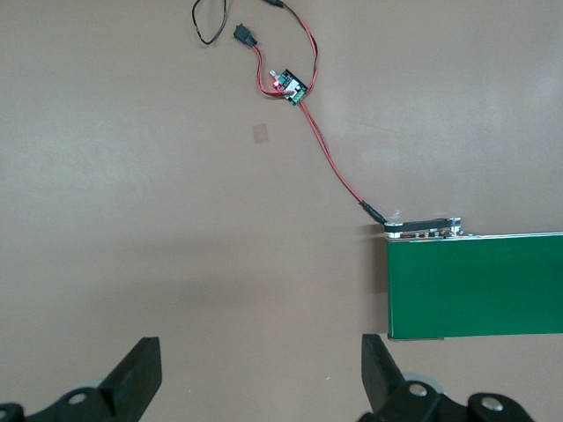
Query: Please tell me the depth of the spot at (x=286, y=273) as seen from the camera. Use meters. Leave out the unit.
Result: 0.581
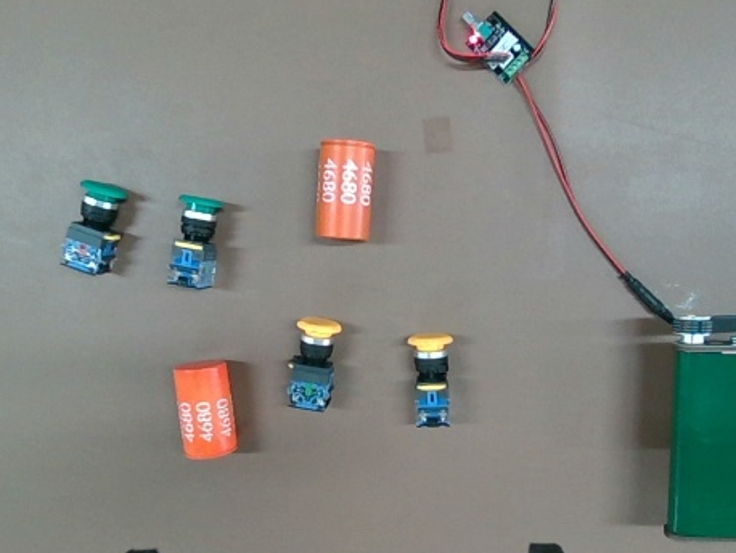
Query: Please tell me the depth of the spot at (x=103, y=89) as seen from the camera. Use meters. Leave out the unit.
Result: 0.573
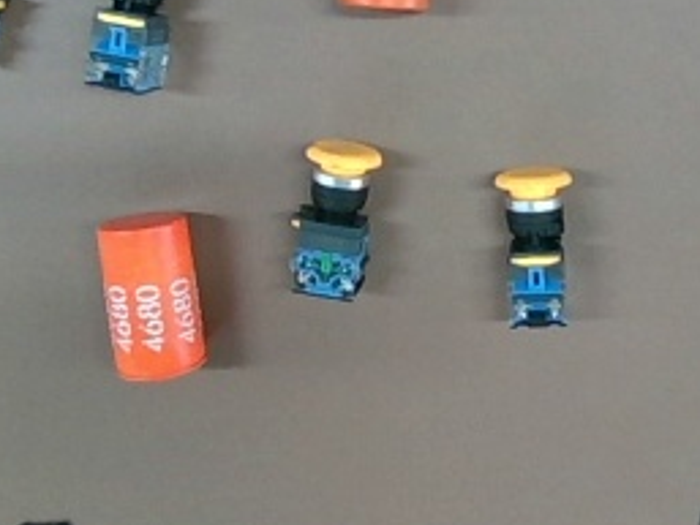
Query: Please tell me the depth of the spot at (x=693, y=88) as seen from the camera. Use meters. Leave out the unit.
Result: 0.520
